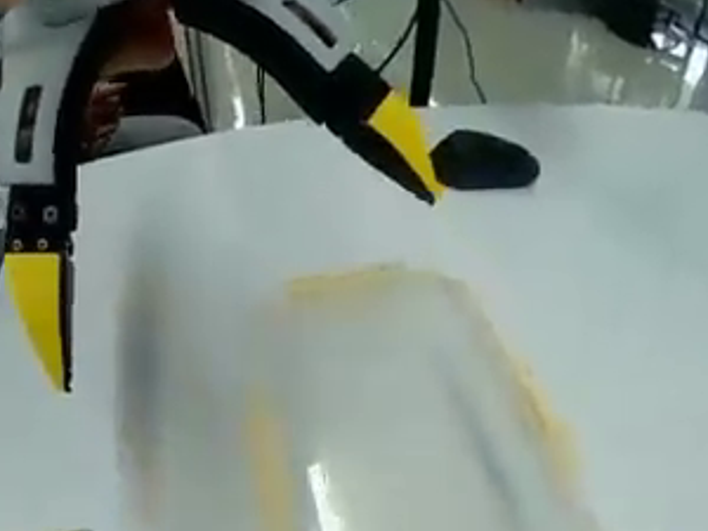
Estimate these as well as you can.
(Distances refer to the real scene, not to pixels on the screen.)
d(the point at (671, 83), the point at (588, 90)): 98 centimeters
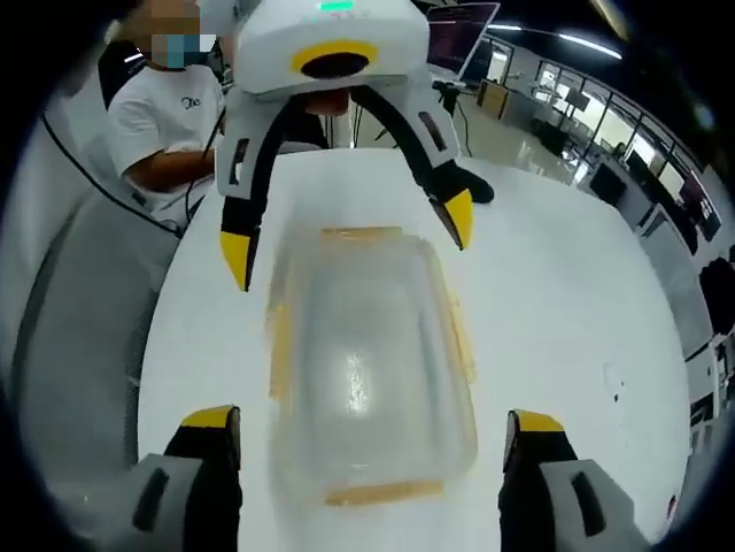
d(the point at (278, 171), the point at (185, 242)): 19 centimeters
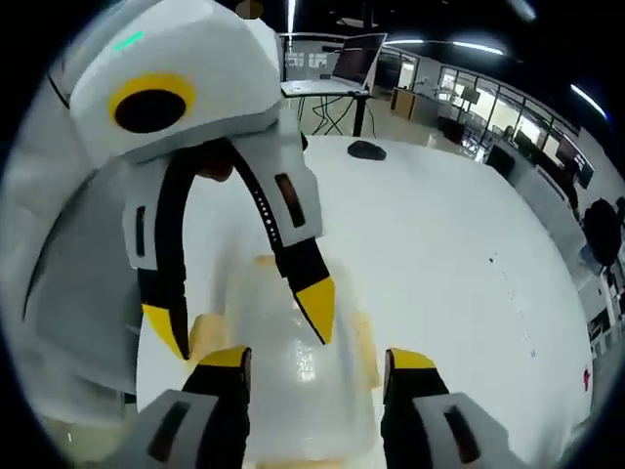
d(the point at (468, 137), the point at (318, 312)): 506 centimeters
